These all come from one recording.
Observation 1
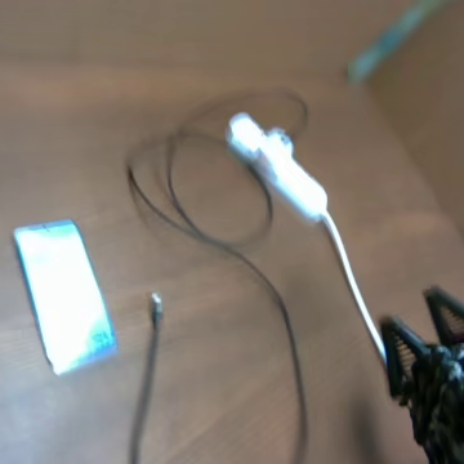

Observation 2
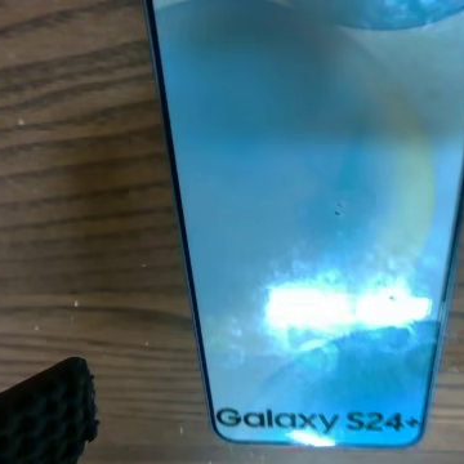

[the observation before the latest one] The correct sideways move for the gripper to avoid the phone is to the right.
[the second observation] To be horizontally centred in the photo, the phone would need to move left.
